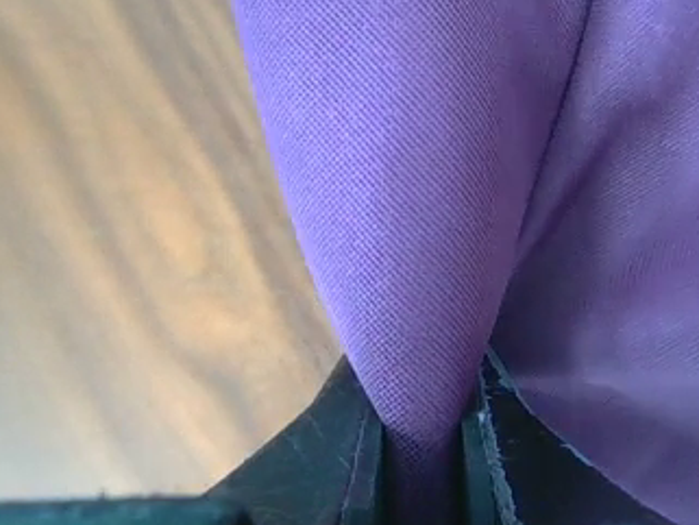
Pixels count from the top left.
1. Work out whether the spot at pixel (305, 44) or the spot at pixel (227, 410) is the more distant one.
The spot at pixel (227, 410) is more distant.
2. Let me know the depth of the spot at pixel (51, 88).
Approximately 20.2 cm.
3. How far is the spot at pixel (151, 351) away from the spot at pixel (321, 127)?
It's about 12.0 cm.
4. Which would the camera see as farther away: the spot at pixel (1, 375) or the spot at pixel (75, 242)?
The spot at pixel (1, 375) is the more distant one.
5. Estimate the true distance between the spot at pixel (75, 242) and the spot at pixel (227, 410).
Straight line: 5.7 cm.
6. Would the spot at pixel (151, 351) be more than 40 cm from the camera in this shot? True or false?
false
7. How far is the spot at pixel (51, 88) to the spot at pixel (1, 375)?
The distance is about 10.0 cm.
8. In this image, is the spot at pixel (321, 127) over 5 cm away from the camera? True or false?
true
